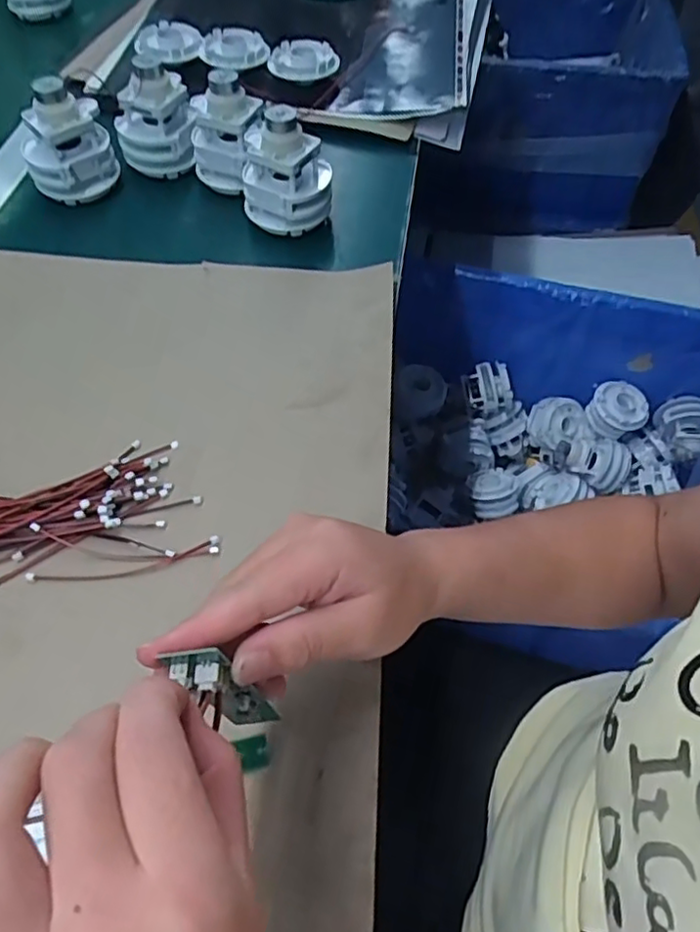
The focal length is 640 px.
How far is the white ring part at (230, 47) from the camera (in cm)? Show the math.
Edge pixels: (202, 42), (269, 55)
Physical span: about 6.7 cm
Apparent span = sqrt((269 - 202)^2 + (55 - 42)^2) = 68 px
Distance from the camera = focal length * physical span / apparent span = 640 * 6.7 / 68 = 63.1 cm
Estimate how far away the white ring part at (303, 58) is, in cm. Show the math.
Edge pixels: (267, 60), (340, 60)
Physical span: about 6.9 cm
Apparent span = 340 - 267 = 73 px
Distance from the camera = focal length * physical span / apparent span = 640 * 6.9 / 73 = 60.5 cm
